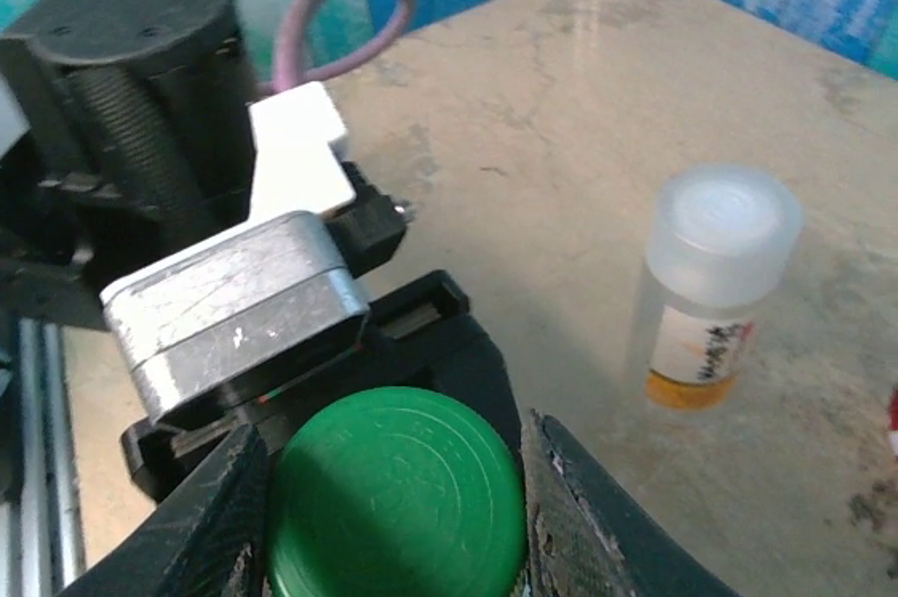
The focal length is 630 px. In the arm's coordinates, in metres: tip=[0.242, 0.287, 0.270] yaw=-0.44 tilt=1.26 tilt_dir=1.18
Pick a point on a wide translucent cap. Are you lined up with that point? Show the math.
Wide translucent cap: pixel (723, 214)
Going straight down, the gripper lands at: (396, 452)
Error right in the picture ~ 0.124 m
Error up in the picture ~ 0.150 m
Picture right, in the arm's axes = (cos(yaw), sin(yaw)) = (cos(-0.44), sin(-0.44)) = (0.905, -0.426)
Picture up, in the arm's axes = (-sin(yaw), cos(yaw)) = (0.426, 0.905)
Move = error right * picture right + error up * picture up = 0.124 * (0.905, -0.426) + 0.150 * (0.426, 0.905) = (0.176, 0.083) m
Goal = tip + move = (0.242, 0.287) + (0.176, 0.083) = (0.418, 0.370) m
Distance to move = sqrt(0.176**2 + 0.083**2) = 0.195 m
Lined up (within 0.02 m)? 0.195 >= 0.02, so no
